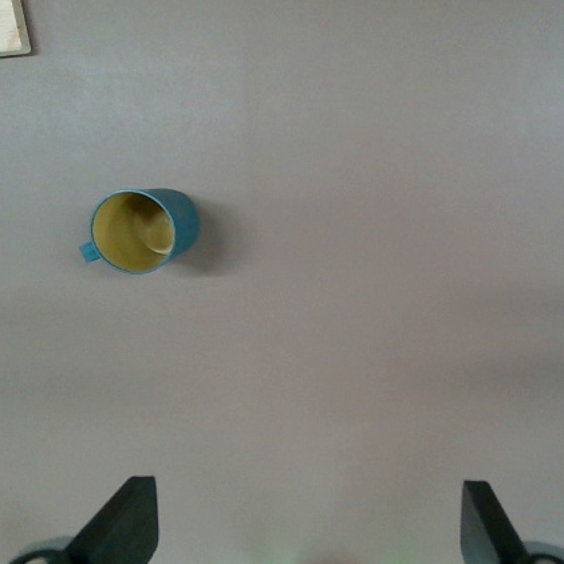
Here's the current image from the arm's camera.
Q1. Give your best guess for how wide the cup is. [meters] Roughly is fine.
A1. about 0.11 m

